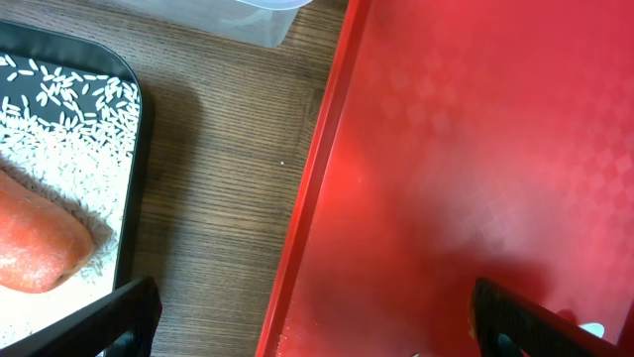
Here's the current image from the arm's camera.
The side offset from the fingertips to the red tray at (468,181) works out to 0.102 m to the right.
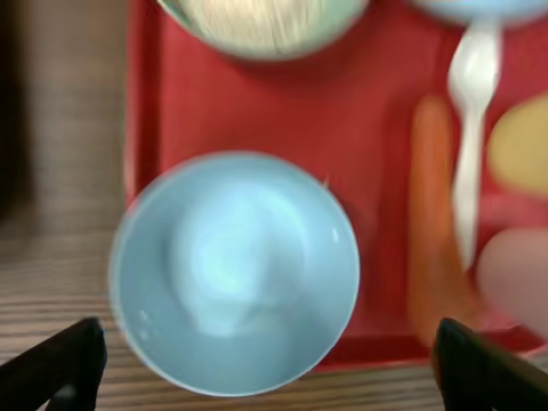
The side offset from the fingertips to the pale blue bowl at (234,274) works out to 0.022 m to the left.
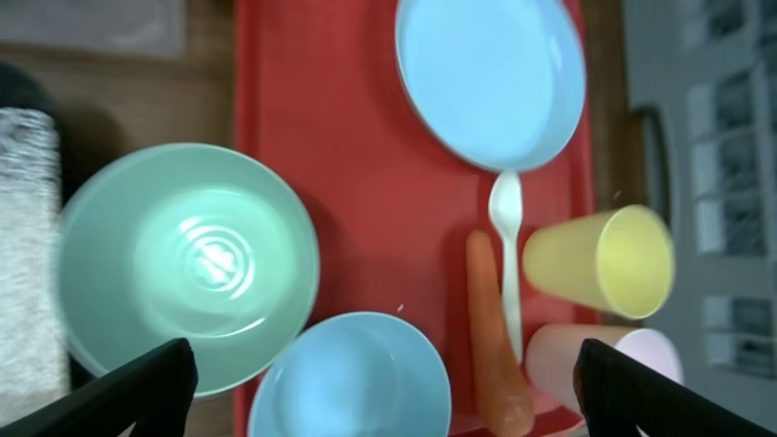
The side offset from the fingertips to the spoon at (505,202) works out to 0.095 m to the right.
